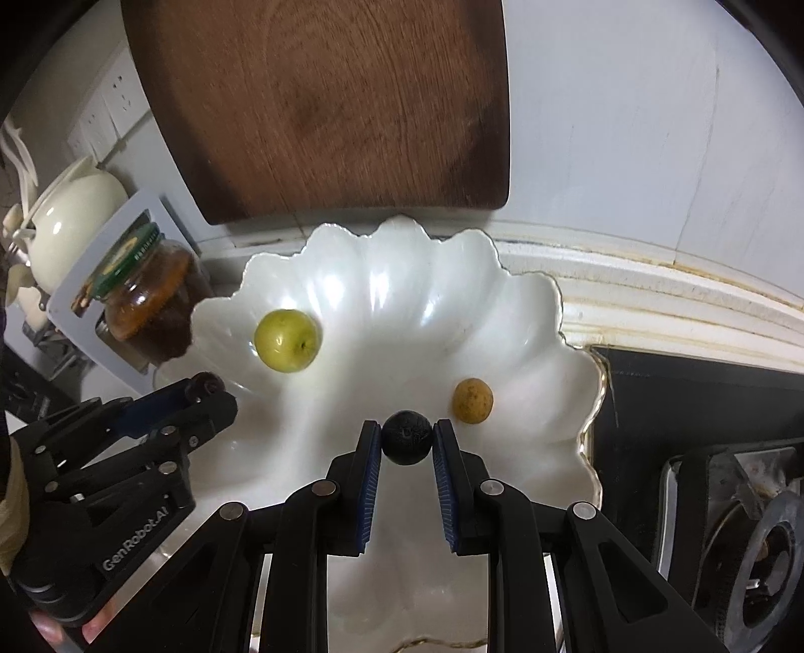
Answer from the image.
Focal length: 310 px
Would the small tan fruit at pixel (x=473, y=400) overhang the gripper less than the green fruit at pixel (x=286, y=336) does?
Answer: yes
Would moving the small tan fruit at pixel (x=473, y=400) rightward in the camera view bring it horizontally closer to the green fruit at pixel (x=286, y=336)?
Answer: no
Which of the green fruit at pixel (x=286, y=336) or the small tan fruit at pixel (x=473, y=400) would a compact lightbox less easily hold for photographing?
Answer: the green fruit
Would the lens need a shorter focus distance for the dark round fruit at pixel (x=406, y=438) than for the small tan fruit at pixel (x=473, y=400)?
Answer: yes
After mirroring the image horizontally, which of the two has the larger x coordinate, the green fruit at pixel (x=286, y=336) or the small tan fruit at pixel (x=473, y=400)?
Answer: the green fruit
If you scatter-plot the objects' pixel coordinates on matplotlib's default y-up axes without inverting them, which of the dark round fruit at pixel (x=406, y=438) or the green fruit at pixel (x=286, y=336) is plotted higher?
Answer: the dark round fruit
